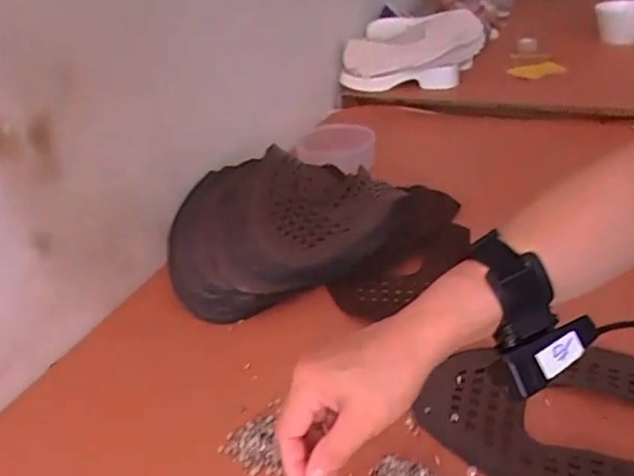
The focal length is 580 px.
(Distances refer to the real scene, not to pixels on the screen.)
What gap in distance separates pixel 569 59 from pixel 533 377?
1207 millimetres

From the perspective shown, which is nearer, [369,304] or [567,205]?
[567,205]

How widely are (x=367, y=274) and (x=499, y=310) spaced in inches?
14.01

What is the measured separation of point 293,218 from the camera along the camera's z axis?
0.669m

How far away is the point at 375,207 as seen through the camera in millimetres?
724

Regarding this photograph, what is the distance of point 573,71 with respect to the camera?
136.0 cm

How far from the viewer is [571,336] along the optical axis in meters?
0.374

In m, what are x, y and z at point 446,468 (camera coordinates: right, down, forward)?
(0.109, 0.194, 0.490)

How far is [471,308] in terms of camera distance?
0.361 m

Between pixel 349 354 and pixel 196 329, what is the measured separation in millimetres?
339

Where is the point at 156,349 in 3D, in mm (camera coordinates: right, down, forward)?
(-172, 119, 626)

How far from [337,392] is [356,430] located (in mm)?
25

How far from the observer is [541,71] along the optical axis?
48.22 inches

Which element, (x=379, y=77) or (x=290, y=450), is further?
(x=379, y=77)

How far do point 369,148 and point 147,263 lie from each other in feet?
1.344

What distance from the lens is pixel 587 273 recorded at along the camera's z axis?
1.201 ft

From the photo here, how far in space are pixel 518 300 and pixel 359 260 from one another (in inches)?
13.76

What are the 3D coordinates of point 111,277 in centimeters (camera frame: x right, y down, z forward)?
(-24.5, 4.7, 69.6)

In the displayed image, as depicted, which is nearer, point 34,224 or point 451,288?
point 451,288

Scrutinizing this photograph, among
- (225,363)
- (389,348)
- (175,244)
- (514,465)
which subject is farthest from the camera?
(175,244)

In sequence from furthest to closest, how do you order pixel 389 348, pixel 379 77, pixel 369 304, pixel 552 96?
pixel 552 96
pixel 379 77
pixel 369 304
pixel 389 348

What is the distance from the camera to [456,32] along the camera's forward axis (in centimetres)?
120.3

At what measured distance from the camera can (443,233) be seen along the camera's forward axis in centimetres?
74.5
